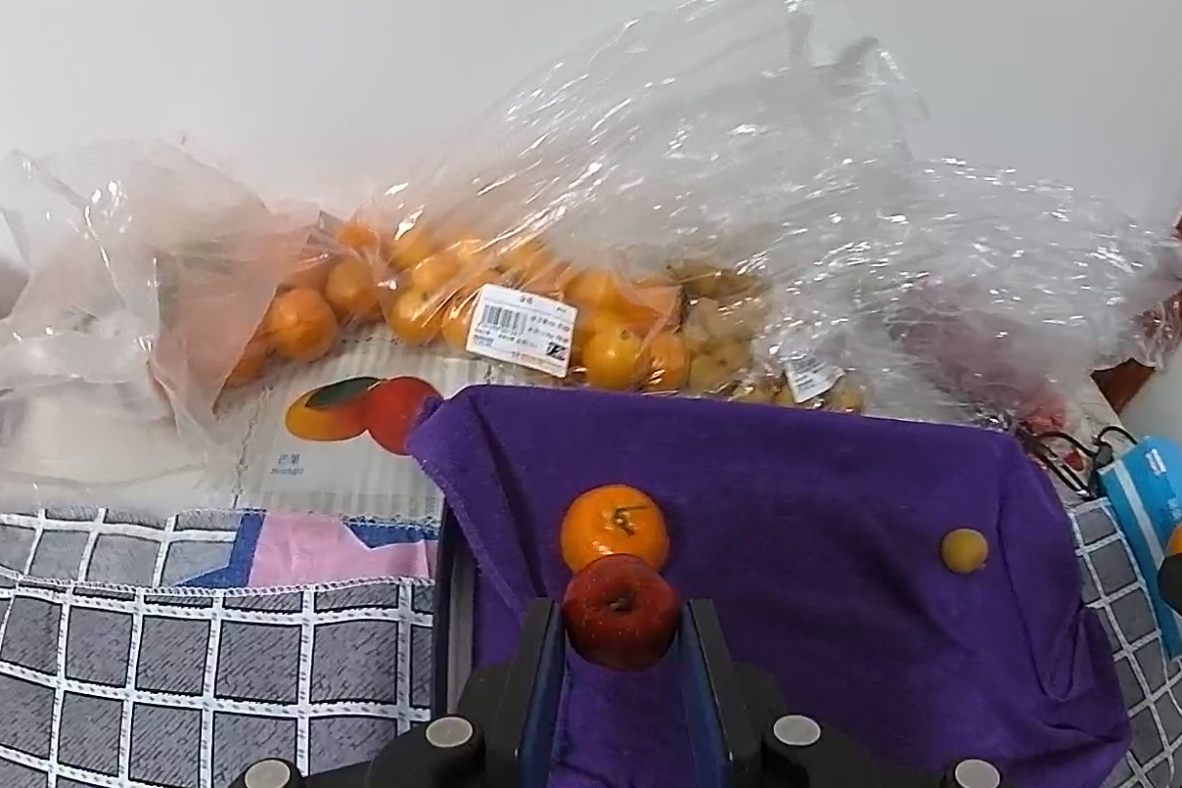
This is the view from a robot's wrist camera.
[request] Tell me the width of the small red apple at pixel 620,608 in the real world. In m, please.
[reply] 0.024 m
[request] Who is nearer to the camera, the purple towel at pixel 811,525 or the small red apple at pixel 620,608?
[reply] The small red apple
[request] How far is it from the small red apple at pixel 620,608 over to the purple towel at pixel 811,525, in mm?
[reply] 198 mm
